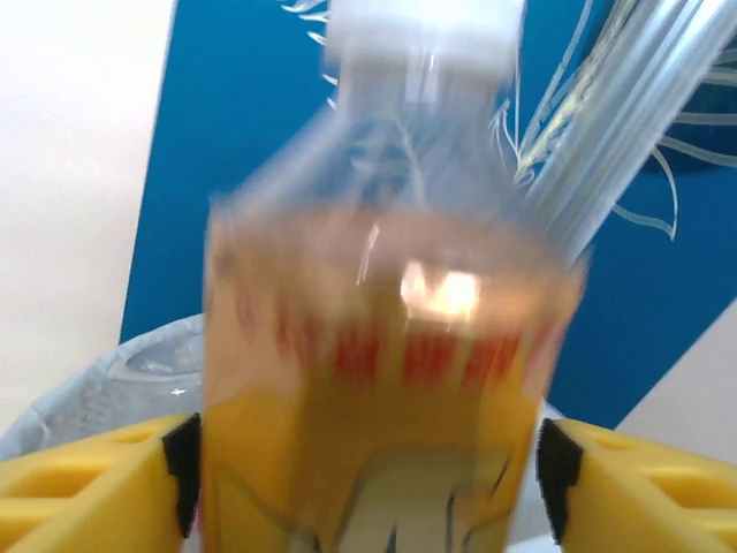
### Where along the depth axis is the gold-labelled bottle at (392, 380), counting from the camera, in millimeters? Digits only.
70

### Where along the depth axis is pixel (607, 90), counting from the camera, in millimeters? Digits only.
290

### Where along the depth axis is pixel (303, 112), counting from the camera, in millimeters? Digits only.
254

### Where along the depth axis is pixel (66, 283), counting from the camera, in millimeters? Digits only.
271

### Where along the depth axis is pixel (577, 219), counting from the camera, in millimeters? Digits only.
317

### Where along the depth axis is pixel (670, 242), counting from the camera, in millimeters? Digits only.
269

